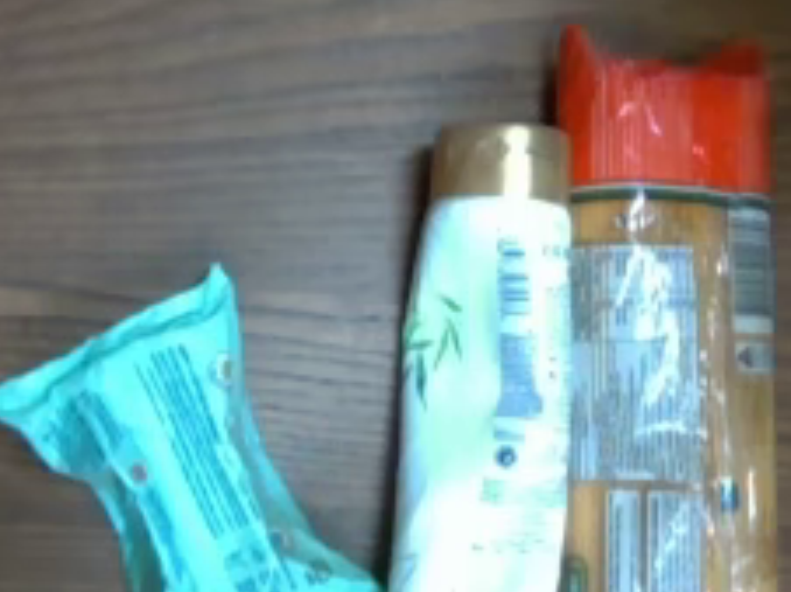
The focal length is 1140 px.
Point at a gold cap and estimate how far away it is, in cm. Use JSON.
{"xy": [491, 159], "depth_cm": 37.4}
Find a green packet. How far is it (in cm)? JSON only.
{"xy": [134, 411], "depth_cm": 35.1}
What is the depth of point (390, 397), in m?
0.402
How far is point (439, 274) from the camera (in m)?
0.376
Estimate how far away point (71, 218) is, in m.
0.384
